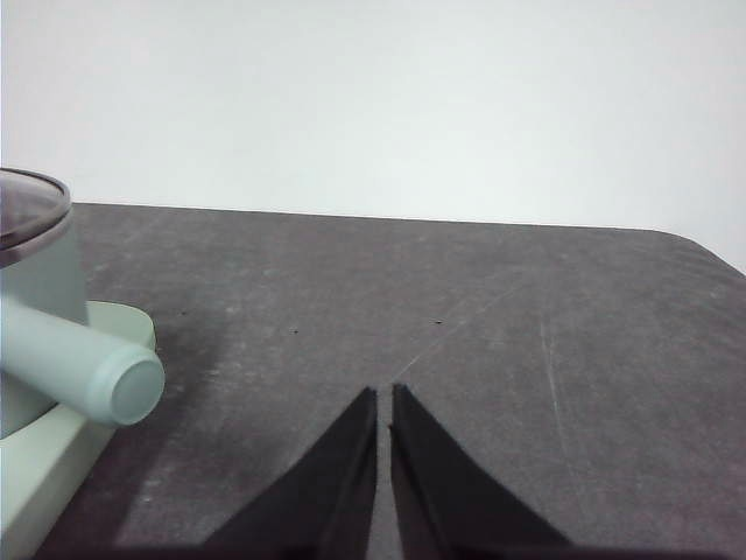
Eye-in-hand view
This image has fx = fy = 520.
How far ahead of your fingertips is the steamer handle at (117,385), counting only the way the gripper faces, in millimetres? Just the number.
57
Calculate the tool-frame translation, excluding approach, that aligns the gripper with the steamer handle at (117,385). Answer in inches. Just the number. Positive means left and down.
(+3.7, +1.2)
